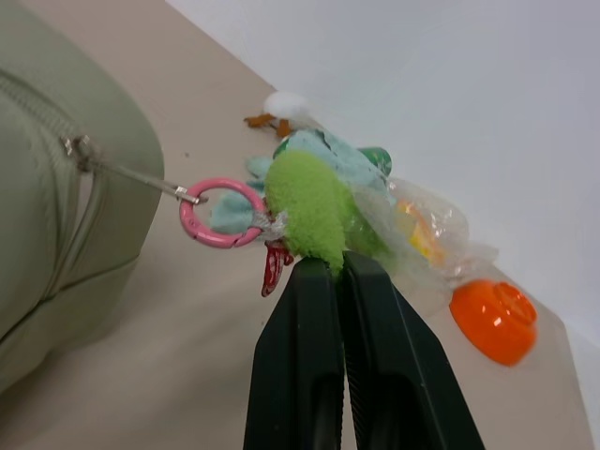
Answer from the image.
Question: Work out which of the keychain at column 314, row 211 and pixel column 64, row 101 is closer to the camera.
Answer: The closer one is the keychain at column 314, row 211.

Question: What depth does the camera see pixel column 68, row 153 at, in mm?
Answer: 119 mm or so.

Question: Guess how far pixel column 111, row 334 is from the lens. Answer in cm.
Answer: Close to 21.2 cm.

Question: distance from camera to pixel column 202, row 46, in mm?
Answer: Maybe 702 mm.

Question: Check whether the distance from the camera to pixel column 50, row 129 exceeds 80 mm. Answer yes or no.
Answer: Yes

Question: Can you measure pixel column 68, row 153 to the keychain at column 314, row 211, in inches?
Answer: Roughly 3.3 in in a straight line.

